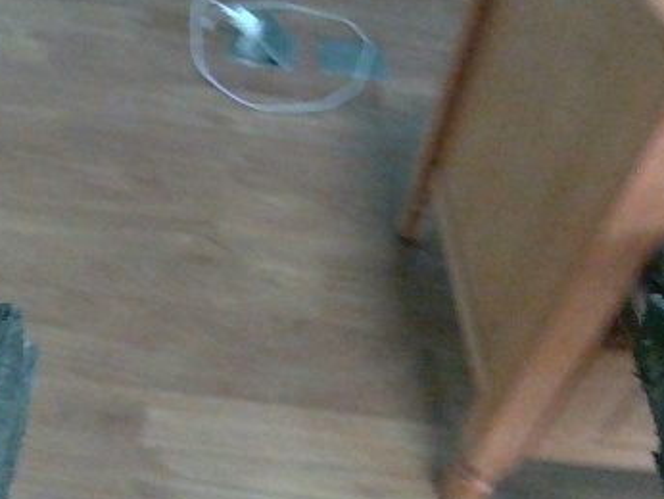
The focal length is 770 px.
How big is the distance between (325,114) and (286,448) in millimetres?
583

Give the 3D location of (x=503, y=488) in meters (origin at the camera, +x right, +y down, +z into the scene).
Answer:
(0.160, 0.225, 0.767)

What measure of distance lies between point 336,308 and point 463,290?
18.3 cm

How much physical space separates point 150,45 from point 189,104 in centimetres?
18.3

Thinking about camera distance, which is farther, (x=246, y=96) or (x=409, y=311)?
(x=246, y=96)

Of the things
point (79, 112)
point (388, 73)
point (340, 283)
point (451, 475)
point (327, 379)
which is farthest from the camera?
point (388, 73)

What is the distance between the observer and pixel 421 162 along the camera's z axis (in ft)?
3.007

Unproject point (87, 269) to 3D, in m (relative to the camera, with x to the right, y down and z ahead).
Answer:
(-0.284, 0.024, 0.869)

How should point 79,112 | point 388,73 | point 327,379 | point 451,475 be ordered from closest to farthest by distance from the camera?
point 451,475 → point 327,379 → point 79,112 → point 388,73

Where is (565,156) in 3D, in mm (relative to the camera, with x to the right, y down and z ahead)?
(156, -64, 534)

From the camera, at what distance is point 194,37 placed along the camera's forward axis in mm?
1281

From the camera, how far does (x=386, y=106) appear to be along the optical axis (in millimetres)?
1222

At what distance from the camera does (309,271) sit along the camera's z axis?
93.2 centimetres

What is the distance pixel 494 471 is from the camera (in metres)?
0.680

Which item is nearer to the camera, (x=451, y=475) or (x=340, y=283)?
(x=451, y=475)

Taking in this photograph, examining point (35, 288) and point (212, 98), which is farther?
point (212, 98)

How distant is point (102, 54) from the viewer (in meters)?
1.193

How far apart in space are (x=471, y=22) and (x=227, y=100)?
50.3 cm

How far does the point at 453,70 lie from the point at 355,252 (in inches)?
10.68

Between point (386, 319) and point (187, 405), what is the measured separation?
0.840ft

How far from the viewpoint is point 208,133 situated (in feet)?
3.577

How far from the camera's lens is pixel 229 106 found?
1.147 m

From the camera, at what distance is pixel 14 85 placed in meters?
1.092
